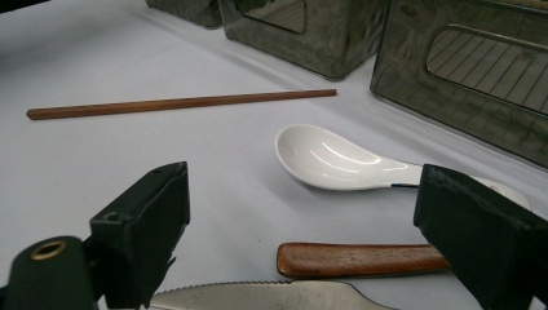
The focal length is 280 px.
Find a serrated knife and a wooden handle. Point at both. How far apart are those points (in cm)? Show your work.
Serrated knife: at (299, 295), depth ≈ 12.2 cm
Wooden handle: at (309, 261), depth ≈ 12.8 cm
Offset across the image ≈ 1.3 cm
Depth offset = 12.8 - 12.2 = 0.6 cm
Total distance = √(offset across the image² + depth offset²) = √(1.3² + 0.6²) = 1.4 cm
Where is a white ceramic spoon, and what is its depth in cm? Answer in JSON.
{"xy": [335, 165], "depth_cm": 16.3}
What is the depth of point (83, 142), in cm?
20.8
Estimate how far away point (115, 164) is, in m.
0.190
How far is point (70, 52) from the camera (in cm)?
31.5
